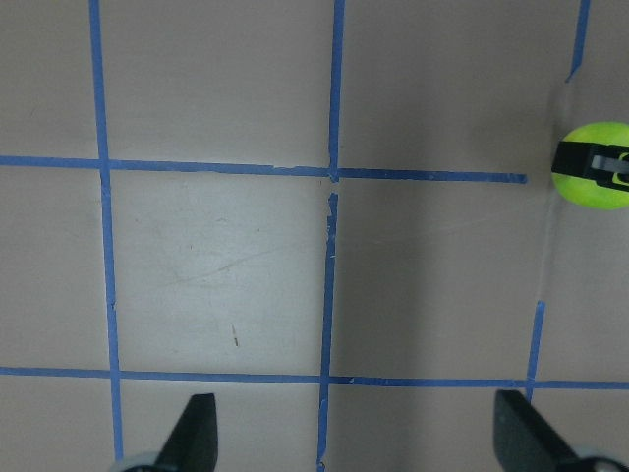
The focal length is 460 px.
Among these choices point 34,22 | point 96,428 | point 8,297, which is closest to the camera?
point 34,22

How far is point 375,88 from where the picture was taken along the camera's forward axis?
46.6cm

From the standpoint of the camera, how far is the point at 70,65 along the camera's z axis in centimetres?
45.7

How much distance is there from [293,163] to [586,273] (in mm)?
348

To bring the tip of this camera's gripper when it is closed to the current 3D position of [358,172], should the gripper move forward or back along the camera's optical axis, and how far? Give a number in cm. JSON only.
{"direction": "forward", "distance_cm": 32.3}

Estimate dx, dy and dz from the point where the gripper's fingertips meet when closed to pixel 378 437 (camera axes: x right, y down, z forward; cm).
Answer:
(6.2, 18.2, 38.8)

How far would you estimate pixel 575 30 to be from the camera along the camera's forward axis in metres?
0.456

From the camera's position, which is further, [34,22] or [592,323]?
[592,323]

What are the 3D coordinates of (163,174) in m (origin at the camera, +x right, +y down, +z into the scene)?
(-0.162, -0.067, 0.481)

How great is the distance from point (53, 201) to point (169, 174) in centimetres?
12.8

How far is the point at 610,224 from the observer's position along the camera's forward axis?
49.8 centimetres

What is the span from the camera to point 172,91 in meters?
0.464

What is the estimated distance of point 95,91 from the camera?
1.519ft

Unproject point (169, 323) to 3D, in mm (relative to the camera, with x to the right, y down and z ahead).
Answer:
(-167, 96, 515)

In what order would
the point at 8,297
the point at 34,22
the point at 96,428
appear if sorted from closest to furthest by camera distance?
the point at 34,22 < the point at 8,297 < the point at 96,428

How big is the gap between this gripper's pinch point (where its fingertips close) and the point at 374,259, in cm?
34.8

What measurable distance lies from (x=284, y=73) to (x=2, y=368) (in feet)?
1.515

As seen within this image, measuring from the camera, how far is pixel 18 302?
50.7 centimetres

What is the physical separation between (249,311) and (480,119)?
1.059 ft

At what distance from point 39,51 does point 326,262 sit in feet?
1.187

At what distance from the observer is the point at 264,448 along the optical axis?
1.801ft

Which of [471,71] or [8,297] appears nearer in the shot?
[471,71]

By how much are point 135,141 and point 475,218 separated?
14.56 inches

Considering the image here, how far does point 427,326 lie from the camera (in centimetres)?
52.0

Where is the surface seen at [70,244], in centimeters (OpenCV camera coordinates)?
(-26.8, 0.7, 49.5)

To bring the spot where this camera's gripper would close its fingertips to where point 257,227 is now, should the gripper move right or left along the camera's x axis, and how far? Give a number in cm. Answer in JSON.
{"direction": "left", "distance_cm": 7.6}
